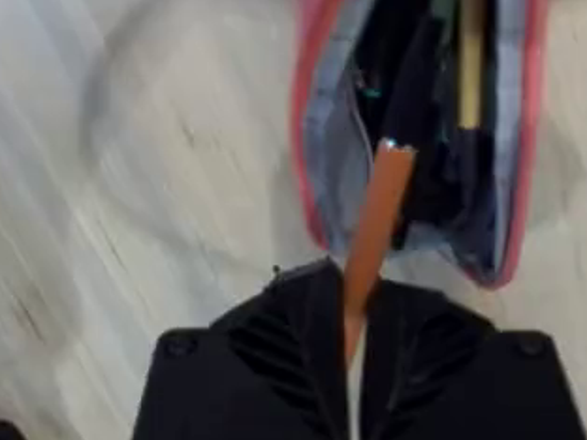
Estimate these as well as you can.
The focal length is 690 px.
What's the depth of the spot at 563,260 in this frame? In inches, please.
About 14.0 inches.
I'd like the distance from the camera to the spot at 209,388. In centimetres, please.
About 15.2 centimetres.
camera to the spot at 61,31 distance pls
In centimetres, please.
About 32.5 centimetres.
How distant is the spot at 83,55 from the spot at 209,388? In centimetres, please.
About 22.3 centimetres.
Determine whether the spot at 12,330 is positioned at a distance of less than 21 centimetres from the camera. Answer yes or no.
No.
